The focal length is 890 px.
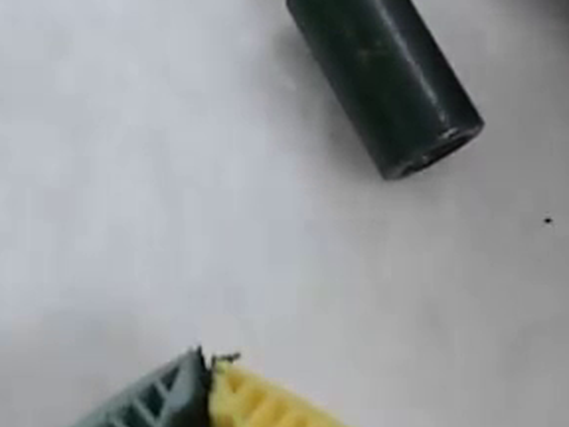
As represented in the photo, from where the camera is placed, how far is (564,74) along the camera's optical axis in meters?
0.16

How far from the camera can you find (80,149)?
0.16 meters

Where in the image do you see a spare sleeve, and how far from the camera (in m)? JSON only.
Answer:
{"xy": [384, 62], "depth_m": 0.142}

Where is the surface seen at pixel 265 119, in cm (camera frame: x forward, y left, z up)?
(15.9, 0.3, 1.7)

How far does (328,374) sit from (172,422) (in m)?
0.04

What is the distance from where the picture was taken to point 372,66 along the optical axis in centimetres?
14.3

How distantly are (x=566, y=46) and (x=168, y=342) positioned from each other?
86mm

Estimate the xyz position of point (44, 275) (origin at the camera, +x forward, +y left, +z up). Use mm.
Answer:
(157, 43, -11)

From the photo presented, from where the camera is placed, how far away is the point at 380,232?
6.08 inches

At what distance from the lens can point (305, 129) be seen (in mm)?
159

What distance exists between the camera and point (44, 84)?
0.16 meters

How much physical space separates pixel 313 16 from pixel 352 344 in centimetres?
5.6

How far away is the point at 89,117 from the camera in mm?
162

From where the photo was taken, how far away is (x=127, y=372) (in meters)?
0.15
